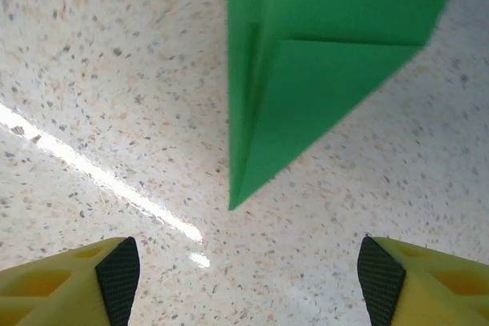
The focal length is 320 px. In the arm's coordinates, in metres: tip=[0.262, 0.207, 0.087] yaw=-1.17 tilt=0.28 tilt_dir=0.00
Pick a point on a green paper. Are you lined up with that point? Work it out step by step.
Green paper: at (329, 14)
Where the gripper would land: (232, 176)
Gap right in the picture ≈ 0.041 m
Gap up in the picture ≈ 0.075 m
Picture right, in the arm's axes = (cos(yaw), sin(yaw)) = (cos(-1.17), sin(-1.17)) = (0.390, -0.921)
Picture up, in the arm's axes = (-sin(yaw), cos(yaw)) = (0.921, 0.390)
Move = gap right · picture right + gap up · picture up = 0.041 · (0.390, -0.921) + 0.075 · (0.921, 0.390) = (0.085, -0.009) m
Target = tip + move = (0.262, 0.207) + (0.085, -0.009) = (0.347, 0.198) m
Length of the move = √(0.085² + (-0.009)²) = 0.085 m
Lined up (within 0.02 m)? 0.085 ≥ 0.02, so no
